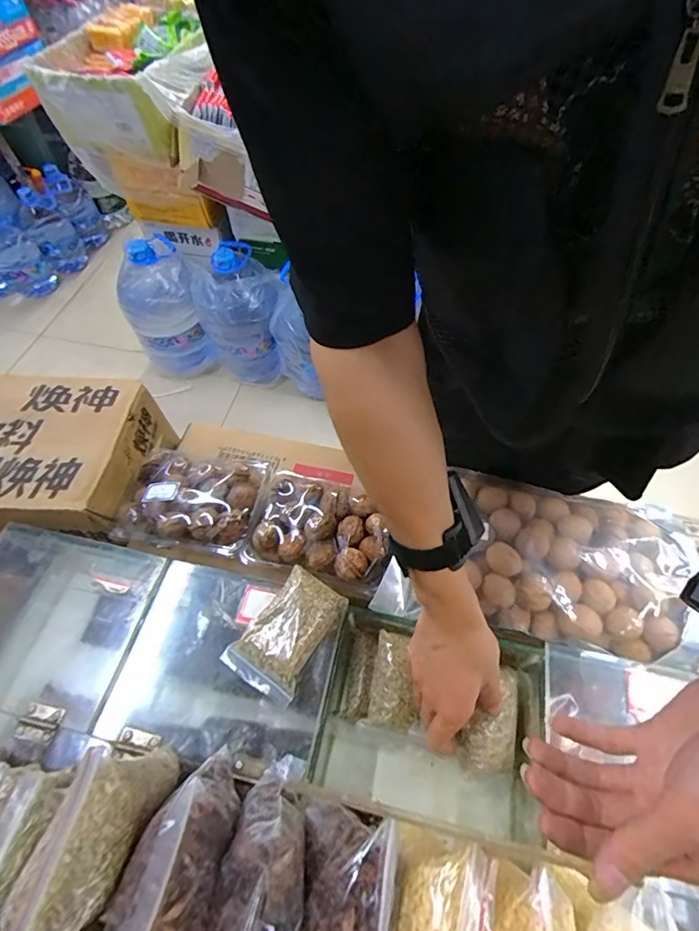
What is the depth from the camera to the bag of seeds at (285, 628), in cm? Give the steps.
Edge pixels: (322, 582), (251, 687)
True span across the view ≈ 12.5 cm
Span in pixels = √((322 - 251)² + (687 - 582)²) = 127 px
Focal length ≈ 450 px
Depth = focal length · true span / span in pixels = 450 · 12.5 / 127 = 44.3 cm
